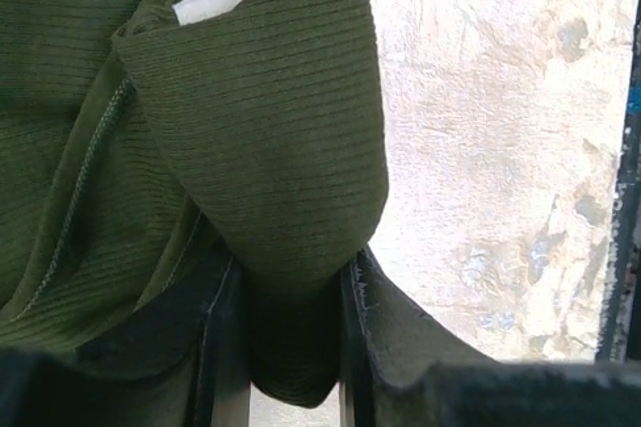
Operator: The gripper must shift which way to line up with the underwear at (26, 114), left or right?
Robot: left
Operator: How far forward of the tool tip is the underwear at (26, 114), along the tool axis (millimetres)?
Robot: around 7 millimeters
